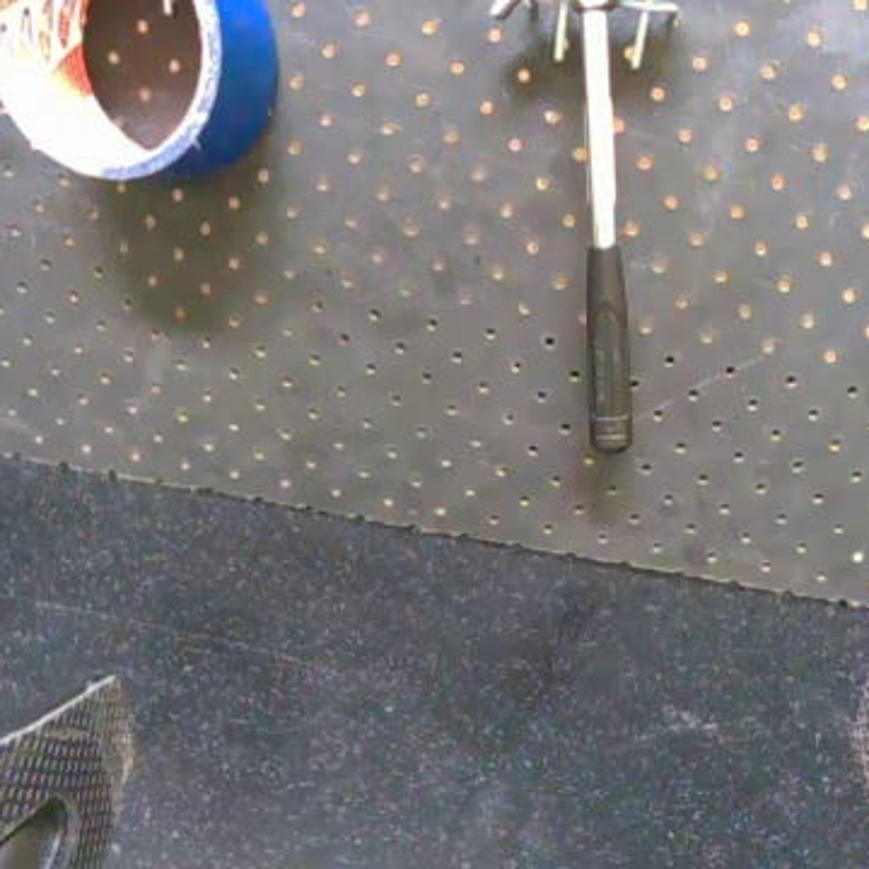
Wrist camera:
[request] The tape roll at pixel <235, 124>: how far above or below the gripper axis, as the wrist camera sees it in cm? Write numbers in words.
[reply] up by four centimetres
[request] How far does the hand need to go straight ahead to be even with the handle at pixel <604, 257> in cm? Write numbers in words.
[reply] twenty-three centimetres
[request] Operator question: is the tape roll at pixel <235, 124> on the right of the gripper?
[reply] no
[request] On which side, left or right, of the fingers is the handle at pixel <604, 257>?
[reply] right
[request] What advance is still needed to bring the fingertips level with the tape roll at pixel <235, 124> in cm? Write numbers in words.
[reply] twenty-five centimetres
